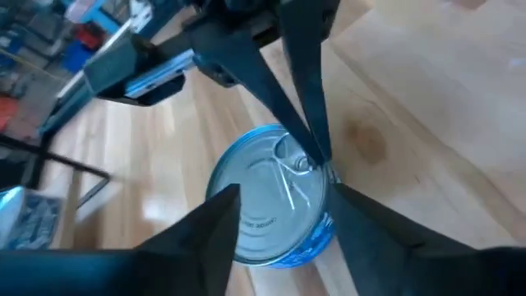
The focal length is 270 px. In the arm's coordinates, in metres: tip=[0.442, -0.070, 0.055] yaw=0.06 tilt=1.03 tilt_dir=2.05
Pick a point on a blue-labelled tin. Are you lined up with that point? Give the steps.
Blue-labelled tin: at (285, 223)
Spot straight below the gripper: (321, 217)
Gap right in the image ~ -0.021 m
Gap up in the image ~ 0.001 m
Image right, in the arm's axes = (cos(yaw), sin(yaw)) = (cos(0.06), sin(0.06)) = (0.998, 0.060)
Image up, in the arm's axes = (-sin(yaw), cos(yaw)) = (-0.060, 0.998)
Move = gap right * image right + gap up * image up = -0.021 * (0.998, 0.060) + 0.001 * (-0.060, 0.998) = (-0.021, 0.000) m
New position = tip + move = (0.442, -0.070) + (-0.021, 0.000) = (0.421, -0.070) m
Length of the move = sqrt((-0.021)**2 + 0.000**2) = 0.021 m
Lined up (within 0.02 m)? 0.021 >= 0.02, so no
